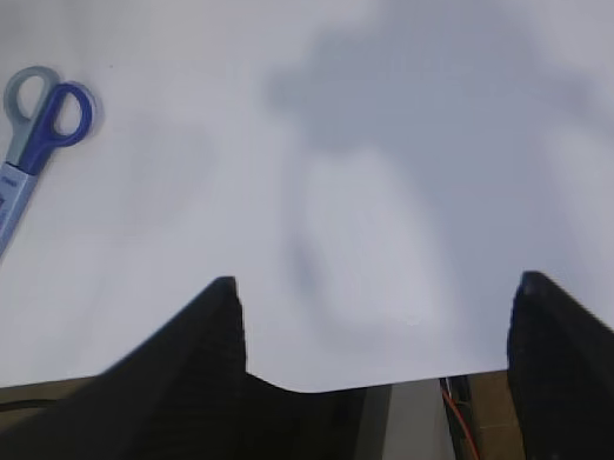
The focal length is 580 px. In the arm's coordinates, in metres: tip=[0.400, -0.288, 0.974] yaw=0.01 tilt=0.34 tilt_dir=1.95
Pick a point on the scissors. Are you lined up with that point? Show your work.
Scissors: pixel (35, 141)
Spot straight below the gripper: (410, 179)
Offset right in the picture ≈ -0.205 m
Offset up in the picture ≈ 0.020 m
Picture right, in the arm's axes = (cos(yaw), sin(yaw)) = (cos(0.01), sin(0.01)) = (1.000, 0.010)
Picture up, in the arm's axes = (-sin(yaw), cos(yaw)) = (-0.010, 1.000)
Move = offset right * picture right + offset up * picture up = -0.205 * (1.000, 0.010) + 0.020 * (-0.010, 1.000) = (-0.205, 0.018) m
New position = tip + move = (0.400, -0.288) + (-0.205, 0.018) = (0.195, -0.270) m
Distance to move = sqrt((-0.205)^2 + 0.018^2) = 0.206 m
Lined up (within 0.02 m)? 0.206 >= 0.02, so no
